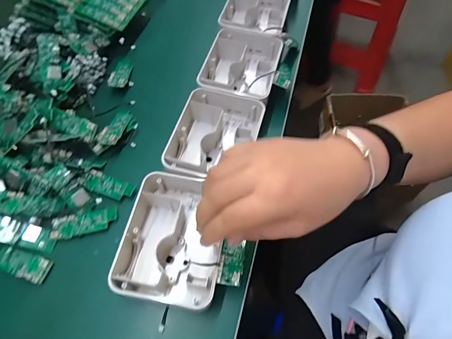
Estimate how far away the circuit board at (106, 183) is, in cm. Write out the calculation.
Opposite edges: (80, 175), (132, 195)
Actual size ≈ 6.7 cm
Size in the image = √((132 - 80)² + (195 - 175)²) = 56 px
Focal length ≈ 310 px
Depth = focal length · actual size / size in the image = 310 · 6.7 / 56 = 37.1 cm
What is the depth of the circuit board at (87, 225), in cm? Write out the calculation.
Opposite edges: (50, 231), (117, 215)
Actual size ≈ 7.7 cm
Size in the image = √((117 - 50)² + (231 - 215)²) = 69 px
Depth = focal length · actual size / size in the image = 310 · 7.7 / 69 = 34.6 cm
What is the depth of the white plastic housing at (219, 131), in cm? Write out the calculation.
Opposite edges: (232, 94), (194, 176)
Actual size ≈ 11.3 cm
Size in the image = √((232 - 194)² + (176 - 94)²) = 90 px
Depth = focal length · actual size / size in the image = 310 · 11.3 / 90 = 38.9 cm
